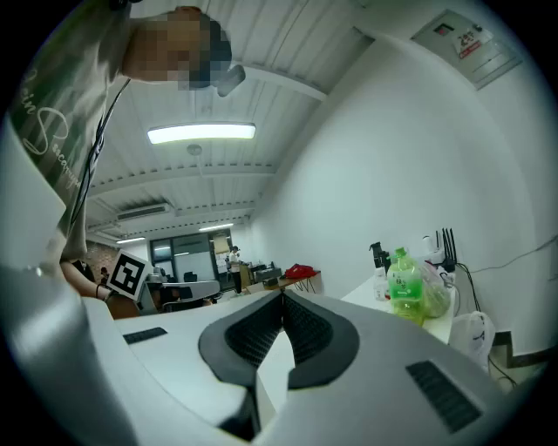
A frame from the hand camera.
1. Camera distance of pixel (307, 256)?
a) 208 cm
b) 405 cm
a)
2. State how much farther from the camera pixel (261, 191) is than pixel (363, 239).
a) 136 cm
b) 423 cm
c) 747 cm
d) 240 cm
d)
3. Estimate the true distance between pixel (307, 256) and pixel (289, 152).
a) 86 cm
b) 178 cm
b)
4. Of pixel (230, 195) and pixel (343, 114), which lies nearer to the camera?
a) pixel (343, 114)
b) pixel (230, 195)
a)
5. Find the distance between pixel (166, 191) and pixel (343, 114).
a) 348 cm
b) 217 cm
a)
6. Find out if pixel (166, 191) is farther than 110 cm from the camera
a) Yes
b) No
a)
